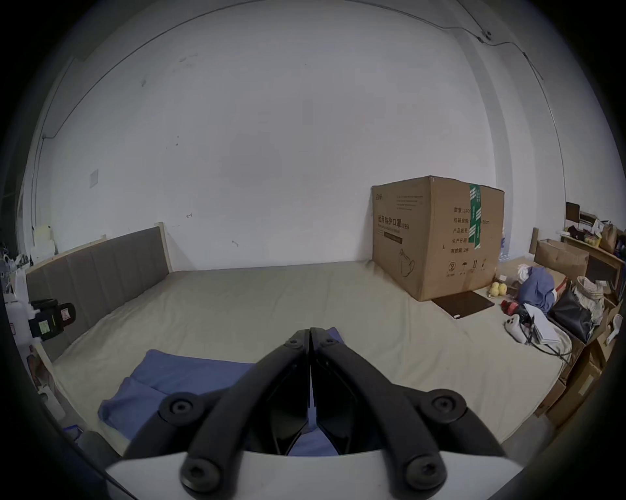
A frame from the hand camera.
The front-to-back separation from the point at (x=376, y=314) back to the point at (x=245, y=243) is 22 inches.
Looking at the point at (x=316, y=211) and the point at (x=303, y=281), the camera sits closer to the point at (x=303, y=281).
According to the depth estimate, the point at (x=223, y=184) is 42 inches from the camera.
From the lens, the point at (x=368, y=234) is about 47 inches away.
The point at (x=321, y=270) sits 43 inches from the camera.
